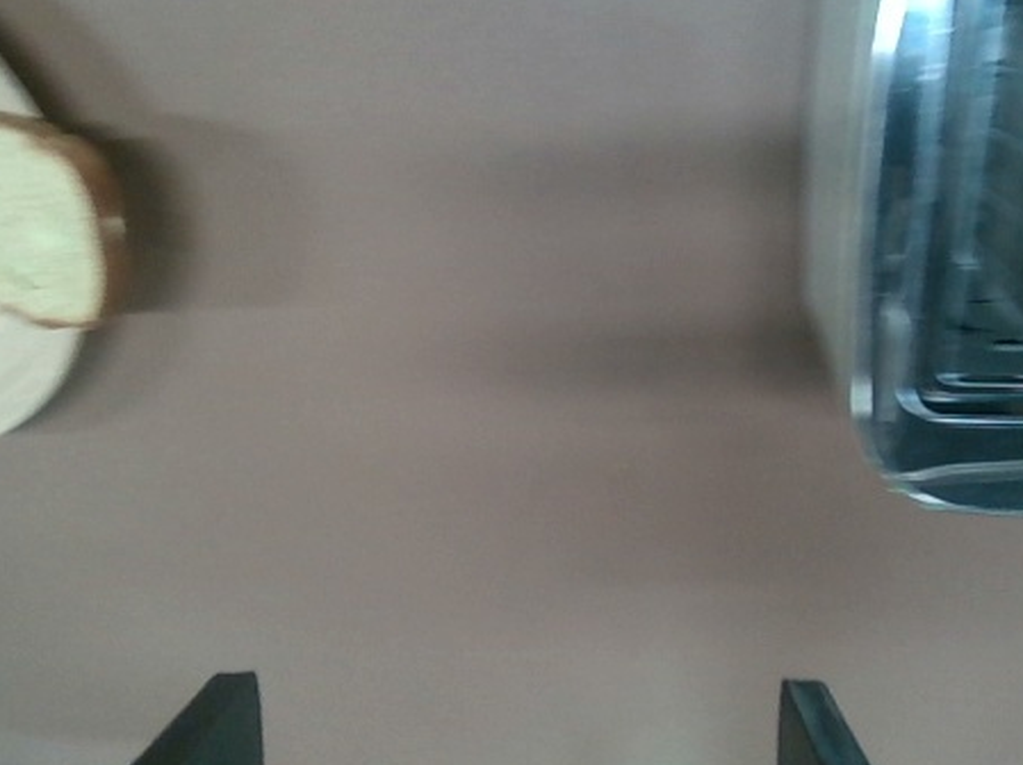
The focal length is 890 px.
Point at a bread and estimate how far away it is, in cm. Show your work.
Location: (21, 194)
Edges: (1, 114), (55, 324)
Size in pixels = sqrt((55 - 1)^2 + (324 - 114)^2) = 217 px
Physical size ≈ 11.1 cm
Depth = focal length * physical size / size in pixels = 890 * 11.1 / 217 = 45.5 cm
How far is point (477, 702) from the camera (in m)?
0.629
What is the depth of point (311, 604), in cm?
61.3
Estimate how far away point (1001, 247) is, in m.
0.347
